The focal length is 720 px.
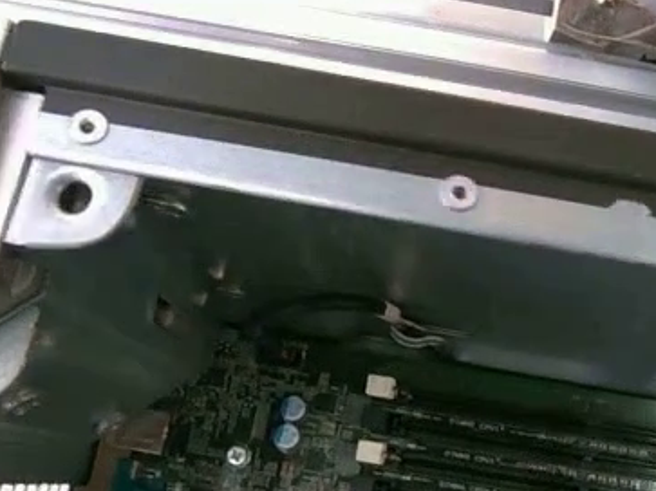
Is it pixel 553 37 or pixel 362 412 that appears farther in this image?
pixel 553 37

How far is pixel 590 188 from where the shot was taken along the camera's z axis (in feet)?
0.31

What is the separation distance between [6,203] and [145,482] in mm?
150

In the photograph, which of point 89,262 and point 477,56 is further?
point 477,56

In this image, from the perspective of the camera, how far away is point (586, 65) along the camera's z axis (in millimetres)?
289

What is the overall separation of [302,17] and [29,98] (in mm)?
214

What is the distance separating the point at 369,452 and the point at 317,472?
2.6cm

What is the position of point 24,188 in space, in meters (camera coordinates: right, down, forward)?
(-0.040, -0.007, 0.101)

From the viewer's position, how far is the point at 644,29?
0.28 meters

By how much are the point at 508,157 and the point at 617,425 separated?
0.16 meters

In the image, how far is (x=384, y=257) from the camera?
15.5 cm

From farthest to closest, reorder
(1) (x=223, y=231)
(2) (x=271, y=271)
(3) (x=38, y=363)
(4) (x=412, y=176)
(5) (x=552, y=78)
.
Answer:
(5) (x=552, y=78), (2) (x=271, y=271), (1) (x=223, y=231), (3) (x=38, y=363), (4) (x=412, y=176)

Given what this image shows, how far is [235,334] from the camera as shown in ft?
0.80

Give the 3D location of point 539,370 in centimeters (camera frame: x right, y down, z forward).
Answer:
(6.8, 4.1, 22.4)

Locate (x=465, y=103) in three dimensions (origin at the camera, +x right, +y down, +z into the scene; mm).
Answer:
(19, -19, 97)

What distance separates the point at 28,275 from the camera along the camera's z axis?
10.7cm

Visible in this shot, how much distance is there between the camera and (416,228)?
0.10 meters

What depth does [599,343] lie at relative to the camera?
0.595 feet

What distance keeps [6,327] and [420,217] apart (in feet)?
0.20

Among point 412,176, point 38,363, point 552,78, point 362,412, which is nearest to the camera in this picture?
point 412,176

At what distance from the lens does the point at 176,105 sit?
101mm

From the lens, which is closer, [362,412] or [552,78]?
[362,412]
